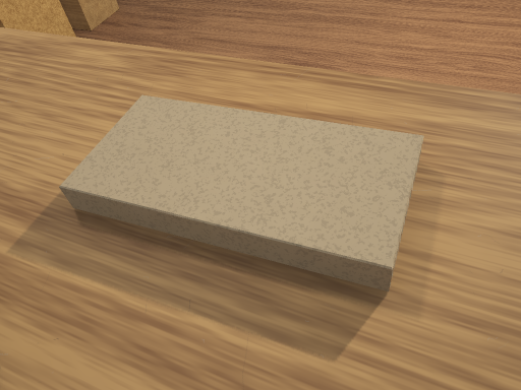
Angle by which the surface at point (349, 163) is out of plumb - 90 deg
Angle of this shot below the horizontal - 47 deg
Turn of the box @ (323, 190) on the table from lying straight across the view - 22 deg
